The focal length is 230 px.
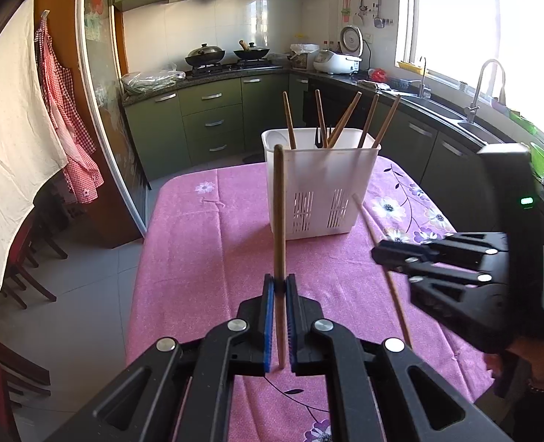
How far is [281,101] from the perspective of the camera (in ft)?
5.56

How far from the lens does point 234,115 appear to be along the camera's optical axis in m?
1.63

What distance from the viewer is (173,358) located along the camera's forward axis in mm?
61

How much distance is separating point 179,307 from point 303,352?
0.26 metres

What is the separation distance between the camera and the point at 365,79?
122.1 cm

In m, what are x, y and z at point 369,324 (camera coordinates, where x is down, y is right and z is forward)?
(0.132, 0.123, 0.248)

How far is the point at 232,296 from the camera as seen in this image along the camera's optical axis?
11.27 inches

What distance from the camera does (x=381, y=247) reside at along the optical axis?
0.618ft

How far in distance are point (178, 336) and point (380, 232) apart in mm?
350

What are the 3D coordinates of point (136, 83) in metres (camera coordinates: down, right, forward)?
(-0.965, -0.954, 1.161)

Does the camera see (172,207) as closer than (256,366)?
No

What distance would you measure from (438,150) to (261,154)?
1.49 meters

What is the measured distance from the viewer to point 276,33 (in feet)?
5.51

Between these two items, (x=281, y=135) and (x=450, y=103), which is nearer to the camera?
(x=281, y=135)

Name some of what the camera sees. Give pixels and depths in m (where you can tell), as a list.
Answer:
- pink floral tablecloth (207, 243): 0.354 m
- sink (474, 128)
- white slotted utensil holder (319, 184): 0.277 m
- wooden chopstick (279, 213)

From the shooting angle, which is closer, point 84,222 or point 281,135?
point 281,135

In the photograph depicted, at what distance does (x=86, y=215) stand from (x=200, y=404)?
7.152ft

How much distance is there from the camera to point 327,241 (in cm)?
34.9
